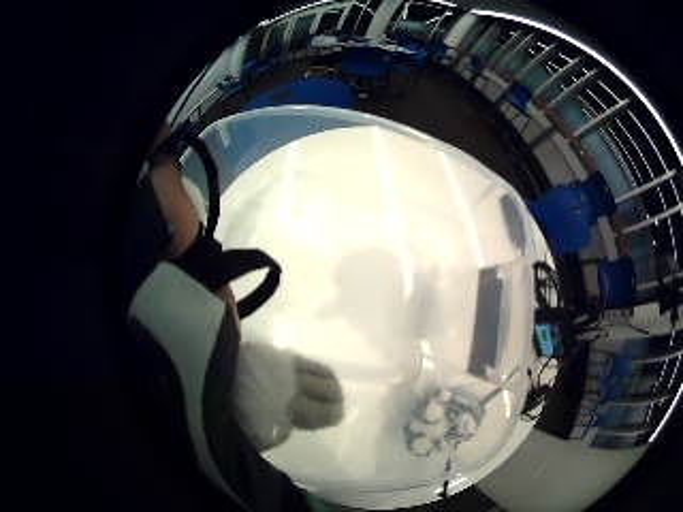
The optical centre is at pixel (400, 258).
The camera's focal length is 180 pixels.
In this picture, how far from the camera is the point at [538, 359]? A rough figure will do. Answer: approx. 13 in
